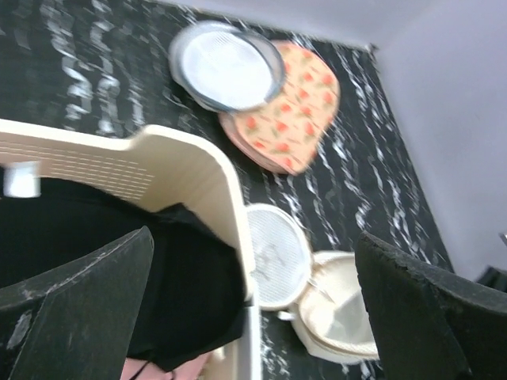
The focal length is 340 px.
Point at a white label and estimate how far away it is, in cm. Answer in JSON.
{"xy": [20, 178], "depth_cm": 23.6}
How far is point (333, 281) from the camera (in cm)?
51.2
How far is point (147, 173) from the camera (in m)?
0.334
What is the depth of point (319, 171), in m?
0.646
